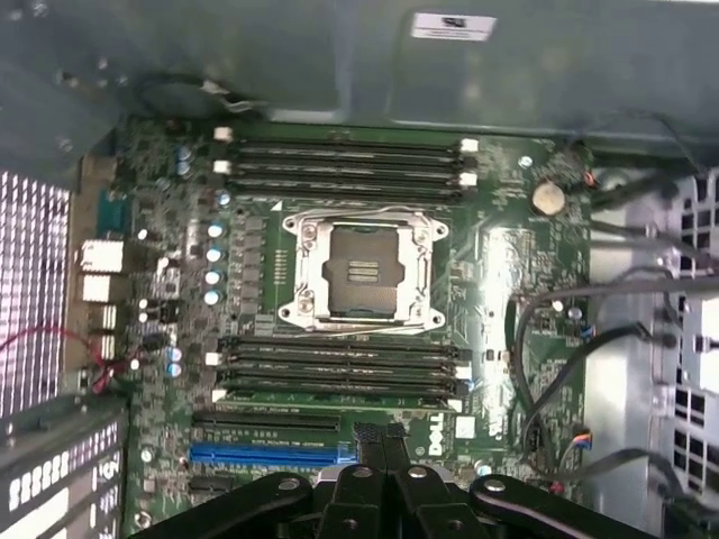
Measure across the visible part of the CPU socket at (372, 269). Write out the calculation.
Actual span ~ 8.5 cm
Endpoints: (296, 267), (431, 272)
Span in pixels = sqrt((431 - 296)**2 + (272 - 267)**2) = 135 px
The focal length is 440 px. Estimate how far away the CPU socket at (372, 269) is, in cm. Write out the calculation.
Distance = focal length * actual span / span in pixels = 440 * 8.5 / 135 = 27.7 cm
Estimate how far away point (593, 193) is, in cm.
29.3
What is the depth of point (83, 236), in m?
0.255
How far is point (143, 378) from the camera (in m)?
0.280
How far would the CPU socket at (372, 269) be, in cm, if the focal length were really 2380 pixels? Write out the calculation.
Distance = focal length * actual span / span in pixels = 2380 * 8.5 / 135 = 149.9 cm
